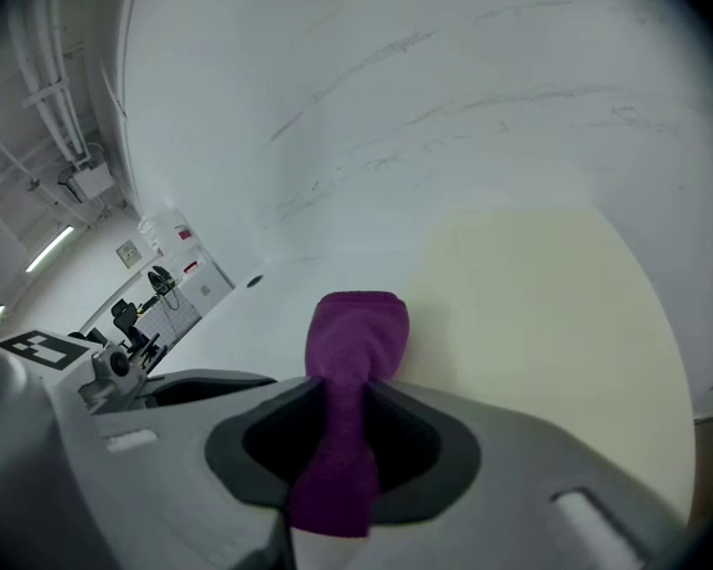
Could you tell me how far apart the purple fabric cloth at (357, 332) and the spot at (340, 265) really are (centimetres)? 33.3 centimetres
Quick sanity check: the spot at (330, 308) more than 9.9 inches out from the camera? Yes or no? no
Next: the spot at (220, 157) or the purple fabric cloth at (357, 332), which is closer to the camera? the purple fabric cloth at (357, 332)
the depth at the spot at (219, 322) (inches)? 18.7 inches
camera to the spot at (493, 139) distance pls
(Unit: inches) 7.4 inches
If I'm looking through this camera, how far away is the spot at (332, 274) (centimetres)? 43.0 centimetres
